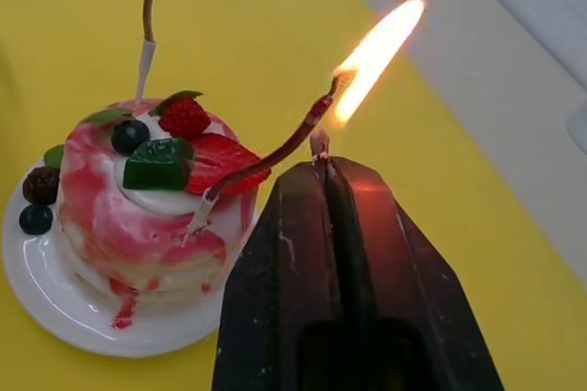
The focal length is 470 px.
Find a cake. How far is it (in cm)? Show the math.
Position in the image: (140, 160)
Edge pixels: (70, 266), (237, 138)
Size in the image = √((237 - 70)² + (266 - 138)²) = 210 px
Physical size ≈ 9.0 cm
Distance = focal length · physical size / size in the image = 470 · 9.0 / 210 = 20.1 cm
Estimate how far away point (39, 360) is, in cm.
19.9
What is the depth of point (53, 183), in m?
0.22
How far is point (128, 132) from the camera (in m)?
0.20
